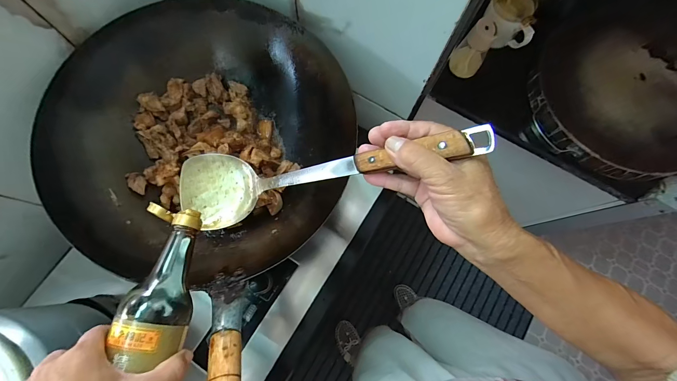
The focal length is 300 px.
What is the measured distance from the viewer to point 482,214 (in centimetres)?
23.3

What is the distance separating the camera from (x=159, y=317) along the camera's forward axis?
29.3 centimetres

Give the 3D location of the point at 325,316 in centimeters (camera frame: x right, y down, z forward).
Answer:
(-5.3, 50.8, 121.7)

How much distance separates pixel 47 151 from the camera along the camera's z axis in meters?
0.405

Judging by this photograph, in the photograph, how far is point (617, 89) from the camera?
0.583 m

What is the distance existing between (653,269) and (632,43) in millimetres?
1220

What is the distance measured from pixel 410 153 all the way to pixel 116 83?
0.487m

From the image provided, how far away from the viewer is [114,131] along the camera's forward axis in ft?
1.554

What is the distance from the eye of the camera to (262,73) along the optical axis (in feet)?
1.737

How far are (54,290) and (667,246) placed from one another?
6.877ft

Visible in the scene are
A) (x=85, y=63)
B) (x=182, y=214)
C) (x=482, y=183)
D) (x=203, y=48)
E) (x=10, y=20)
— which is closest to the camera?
(x=482, y=183)

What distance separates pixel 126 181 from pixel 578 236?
5.386 ft

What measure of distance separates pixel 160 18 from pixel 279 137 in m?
0.258

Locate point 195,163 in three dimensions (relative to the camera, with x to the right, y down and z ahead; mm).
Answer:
(-190, -36, 402)

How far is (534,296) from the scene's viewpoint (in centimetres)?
26.7

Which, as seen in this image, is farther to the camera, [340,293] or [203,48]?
[340,293]

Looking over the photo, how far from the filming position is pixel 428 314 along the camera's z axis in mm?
816

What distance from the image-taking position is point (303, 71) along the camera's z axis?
50.6 cm

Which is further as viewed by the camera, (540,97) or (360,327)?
(360,327)

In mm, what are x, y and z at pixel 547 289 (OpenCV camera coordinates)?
(177, 84, 255)

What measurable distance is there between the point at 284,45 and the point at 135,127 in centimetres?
29.4

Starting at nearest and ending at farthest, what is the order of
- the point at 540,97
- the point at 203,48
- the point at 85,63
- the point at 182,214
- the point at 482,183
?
the point at 482,183 → the point at 182,214 → the point at 85,63 → the point at 203,48 → the point at 540,97

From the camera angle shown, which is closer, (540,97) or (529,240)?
(529,240)
